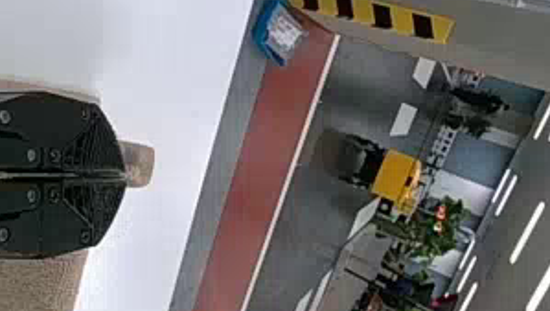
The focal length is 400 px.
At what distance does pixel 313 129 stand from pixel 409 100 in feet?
14.266

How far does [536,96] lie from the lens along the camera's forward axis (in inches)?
519.16

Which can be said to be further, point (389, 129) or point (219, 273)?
point (389, 129)

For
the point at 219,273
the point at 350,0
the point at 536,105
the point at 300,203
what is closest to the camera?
the point at 350,0

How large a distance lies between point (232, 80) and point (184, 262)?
1.029 metres

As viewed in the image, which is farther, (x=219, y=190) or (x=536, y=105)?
(x=536, y=105)

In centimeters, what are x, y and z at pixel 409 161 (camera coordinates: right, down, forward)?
(148.5, 6.6, 449.3)

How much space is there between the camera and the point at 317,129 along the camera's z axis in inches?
129.52

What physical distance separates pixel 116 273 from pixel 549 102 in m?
13.862

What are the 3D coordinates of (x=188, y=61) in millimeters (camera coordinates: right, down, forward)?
(-81, -87, 371)

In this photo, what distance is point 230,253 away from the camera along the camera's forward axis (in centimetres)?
266.1

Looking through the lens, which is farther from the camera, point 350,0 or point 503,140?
point 503,140

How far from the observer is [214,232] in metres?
2.345

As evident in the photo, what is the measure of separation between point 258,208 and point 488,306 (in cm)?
706.9

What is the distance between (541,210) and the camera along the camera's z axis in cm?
722.8

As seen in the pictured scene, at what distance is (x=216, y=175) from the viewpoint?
6.921ft

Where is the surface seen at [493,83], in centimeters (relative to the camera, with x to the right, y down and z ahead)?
(731.1, -238.9, 1372.4)

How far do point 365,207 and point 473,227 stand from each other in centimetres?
896.4

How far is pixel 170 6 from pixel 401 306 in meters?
14.422

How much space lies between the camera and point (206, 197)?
6.921 ft

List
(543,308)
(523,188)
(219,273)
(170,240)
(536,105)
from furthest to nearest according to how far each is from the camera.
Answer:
(536,105), (523,188), (543,308), (219,273), (170,240)

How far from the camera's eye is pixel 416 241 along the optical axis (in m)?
8.411

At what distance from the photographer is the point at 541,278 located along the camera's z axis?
562.9 centimetres
